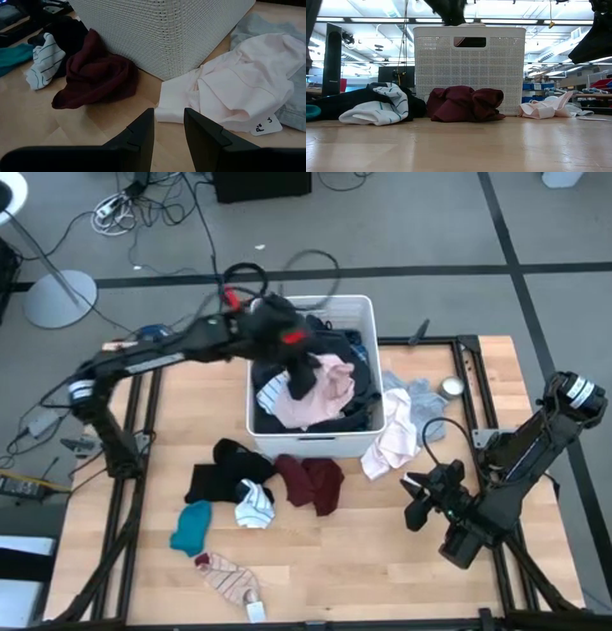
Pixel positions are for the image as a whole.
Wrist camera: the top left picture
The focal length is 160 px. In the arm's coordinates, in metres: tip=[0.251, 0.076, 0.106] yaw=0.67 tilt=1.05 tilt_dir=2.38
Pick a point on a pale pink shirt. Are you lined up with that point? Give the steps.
Pale pink shirt: at (239, 86)
Going straight down, the gripper lands at: (183, 156)
Gap right in the picture ≈ 0.088 m
Gap up in the picture ≈ 0.079 m
Picture right, in the arm's axes = (cos(yaw), sin(yaw)) = (cos(0.67), sin(0.67)) = (0.784, 0.621)
Picture up, in the arm's axes = (-sin(yaw), cos(yaw)) = (-0.621, 0.784)
Move = gap right × picture right + gap up × picture up = 0.088 × (0.784, 0.621) + 0.079 × (-0.621, 0.784) = (0.020, 0.117) m
New position = tip + move = (0.251, 0.076) + (0.020, 0.117) = (0.271, 0.193) m
Distance to move = √(0.020² + 0.117²) = 0.119 m
Lined up (within 0.02 m)? 0.119 ≥ 0.02, so no
